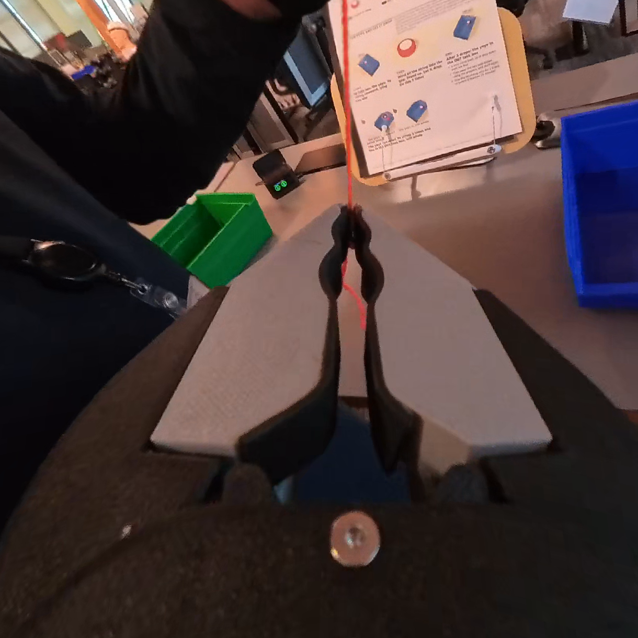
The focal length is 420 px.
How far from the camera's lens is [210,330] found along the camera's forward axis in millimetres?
88

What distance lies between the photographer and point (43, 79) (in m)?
0.331

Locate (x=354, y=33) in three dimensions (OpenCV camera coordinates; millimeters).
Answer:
(66, -526, 690)

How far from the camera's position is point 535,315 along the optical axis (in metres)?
0.511

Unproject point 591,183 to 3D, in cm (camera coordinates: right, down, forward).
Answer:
(41.6, -20.8, 58.2)

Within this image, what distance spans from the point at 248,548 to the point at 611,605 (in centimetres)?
4.0

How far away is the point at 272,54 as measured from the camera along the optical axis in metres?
0.267

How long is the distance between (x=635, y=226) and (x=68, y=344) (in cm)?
62.5

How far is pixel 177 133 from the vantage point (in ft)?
1.102

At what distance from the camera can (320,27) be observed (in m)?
0.956

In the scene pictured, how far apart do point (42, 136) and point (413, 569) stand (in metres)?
0.408

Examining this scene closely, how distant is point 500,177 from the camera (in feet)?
2.255

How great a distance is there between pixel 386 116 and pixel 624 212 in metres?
0.422

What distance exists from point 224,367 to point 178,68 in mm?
287

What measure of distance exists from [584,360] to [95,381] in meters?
0.462

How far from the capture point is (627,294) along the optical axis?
0.419 m

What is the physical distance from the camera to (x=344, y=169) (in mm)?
949

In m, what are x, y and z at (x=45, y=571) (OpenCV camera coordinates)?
(-0.032, 0.029, 0.059)
